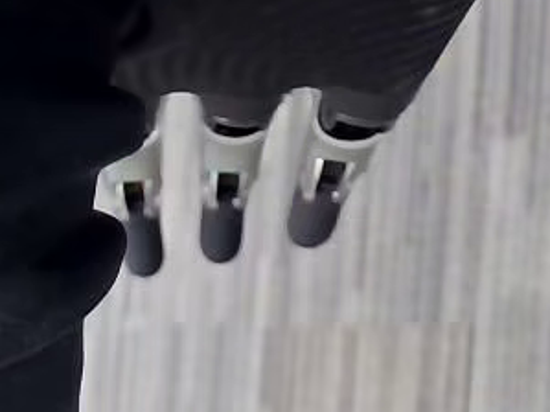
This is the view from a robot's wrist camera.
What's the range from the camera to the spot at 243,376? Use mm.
865 millimeters.
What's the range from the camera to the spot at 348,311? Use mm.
745 millimeters.
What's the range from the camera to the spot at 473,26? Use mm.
712 millimeters.
